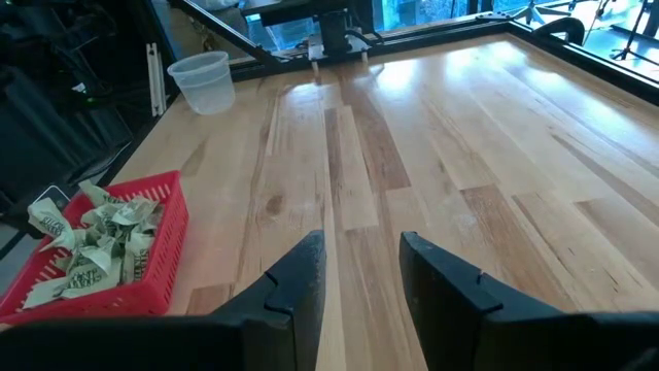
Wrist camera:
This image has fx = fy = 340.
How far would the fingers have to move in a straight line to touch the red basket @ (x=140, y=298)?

The gap is 221 mm.

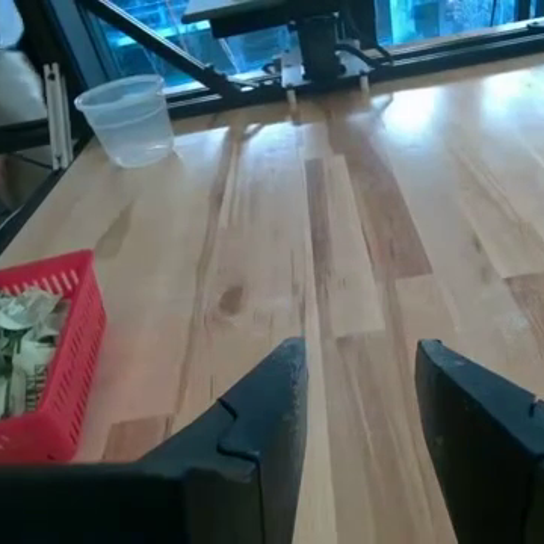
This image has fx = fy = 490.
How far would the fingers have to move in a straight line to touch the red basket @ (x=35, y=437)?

The gap is 221 mm.

